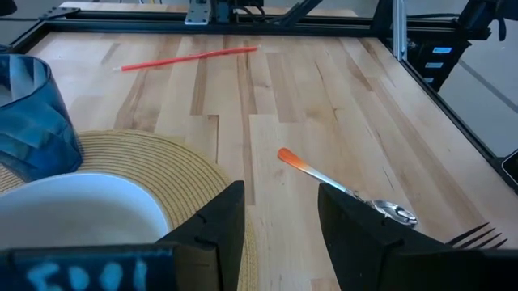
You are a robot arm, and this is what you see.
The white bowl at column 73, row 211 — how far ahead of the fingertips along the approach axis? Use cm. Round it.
About 10 cm.
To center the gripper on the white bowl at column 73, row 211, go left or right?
Left.
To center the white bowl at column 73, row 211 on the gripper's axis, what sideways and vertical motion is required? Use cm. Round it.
Left by 18 cm / down by 8 cm.
